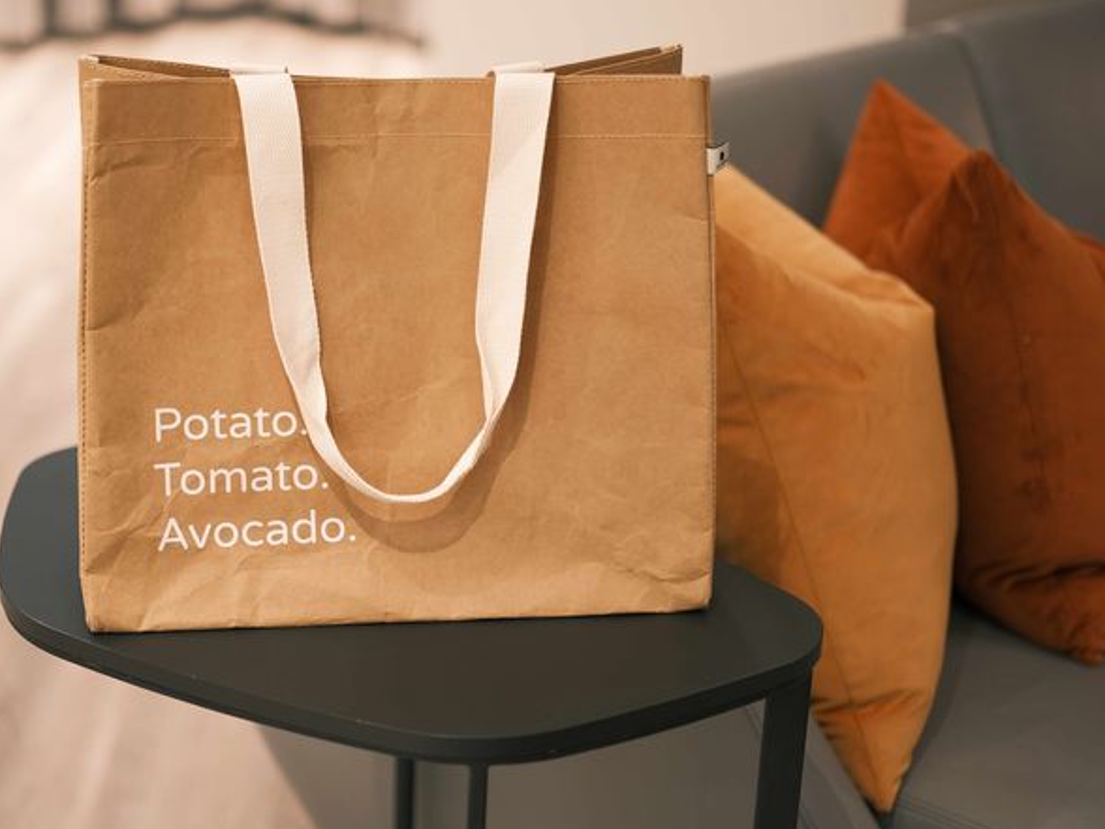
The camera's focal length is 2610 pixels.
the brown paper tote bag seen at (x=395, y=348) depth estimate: 1.5 meters
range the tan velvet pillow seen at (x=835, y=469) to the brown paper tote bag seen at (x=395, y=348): 0.4 meters
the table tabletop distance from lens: 1.4 meters
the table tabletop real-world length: 0.4 meters
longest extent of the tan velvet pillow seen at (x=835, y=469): 0.4 meters
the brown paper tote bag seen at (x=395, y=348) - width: 0.3 meters
